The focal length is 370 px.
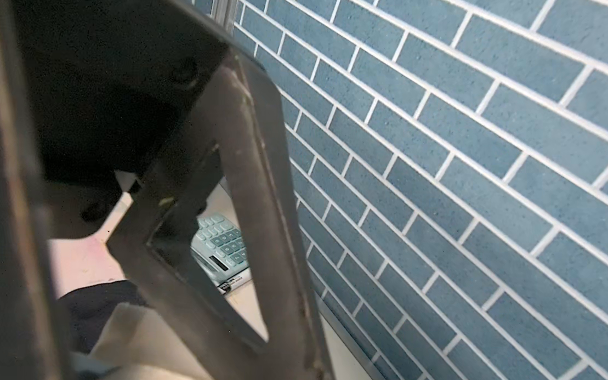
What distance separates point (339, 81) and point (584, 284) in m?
0.36

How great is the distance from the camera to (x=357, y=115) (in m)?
0.53

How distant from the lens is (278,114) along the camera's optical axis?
3.44 inches

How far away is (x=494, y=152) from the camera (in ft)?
1.33

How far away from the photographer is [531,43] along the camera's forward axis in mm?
376

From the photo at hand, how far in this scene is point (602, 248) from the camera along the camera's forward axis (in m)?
0.35

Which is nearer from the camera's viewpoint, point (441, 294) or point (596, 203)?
point (596, 203)

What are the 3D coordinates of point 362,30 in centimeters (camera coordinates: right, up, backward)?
(7.6, 19.4, -50.7)

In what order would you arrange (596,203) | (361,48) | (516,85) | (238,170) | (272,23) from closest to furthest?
(238,170) → (596,203) → (516,85) → (361,48) → (272,23)

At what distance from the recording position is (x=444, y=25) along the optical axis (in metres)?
0.43

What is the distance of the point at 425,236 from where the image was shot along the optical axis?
47.3 centimetres

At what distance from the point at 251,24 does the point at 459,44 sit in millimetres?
380

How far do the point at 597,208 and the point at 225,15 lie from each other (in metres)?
0.62

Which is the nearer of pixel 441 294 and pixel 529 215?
pixel 529 215

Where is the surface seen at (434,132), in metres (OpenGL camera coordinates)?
(0.153, 0.061, -0.450)

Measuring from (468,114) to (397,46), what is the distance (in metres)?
0.12

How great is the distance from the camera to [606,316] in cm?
35.1

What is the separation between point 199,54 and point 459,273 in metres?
0.44

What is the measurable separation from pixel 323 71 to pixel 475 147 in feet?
0.81

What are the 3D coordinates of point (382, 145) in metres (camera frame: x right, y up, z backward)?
(0.104, 0.053, -0.503)

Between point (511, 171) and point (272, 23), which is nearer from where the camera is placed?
point (511, 171)

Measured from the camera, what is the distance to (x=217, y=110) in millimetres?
85

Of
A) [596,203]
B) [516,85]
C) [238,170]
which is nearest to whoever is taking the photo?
[238,170]
